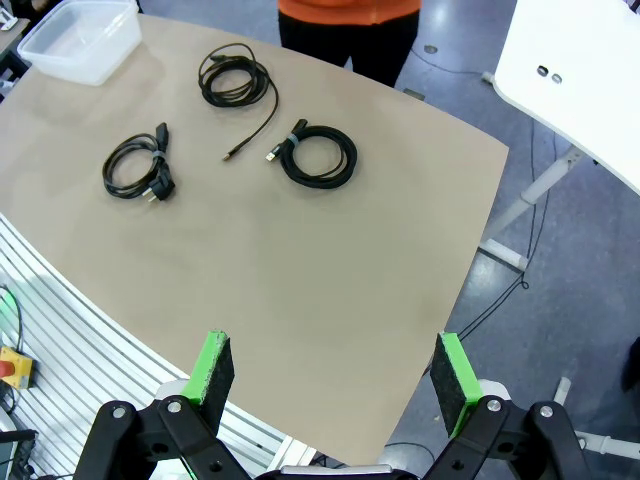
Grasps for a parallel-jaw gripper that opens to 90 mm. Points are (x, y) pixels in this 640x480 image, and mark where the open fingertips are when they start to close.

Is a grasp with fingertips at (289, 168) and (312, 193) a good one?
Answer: No

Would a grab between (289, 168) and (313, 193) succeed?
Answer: No

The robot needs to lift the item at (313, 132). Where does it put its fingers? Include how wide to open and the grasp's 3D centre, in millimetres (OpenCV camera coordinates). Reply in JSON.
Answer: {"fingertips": [[262, 160], [302, 158]], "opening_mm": 66, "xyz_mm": [-63, -145, 578]}

